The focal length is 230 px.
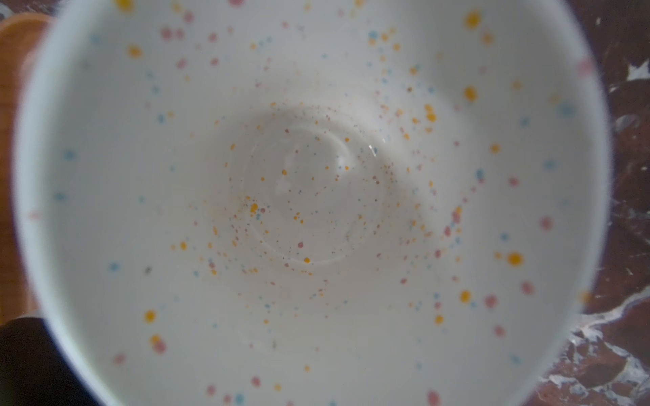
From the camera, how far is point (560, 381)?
0.505 feet

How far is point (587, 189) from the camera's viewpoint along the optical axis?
0.038m

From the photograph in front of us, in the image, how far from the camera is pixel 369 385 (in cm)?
5.3

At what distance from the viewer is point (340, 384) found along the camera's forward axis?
0.179ft

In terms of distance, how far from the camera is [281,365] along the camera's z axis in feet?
0.184

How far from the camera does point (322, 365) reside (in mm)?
61
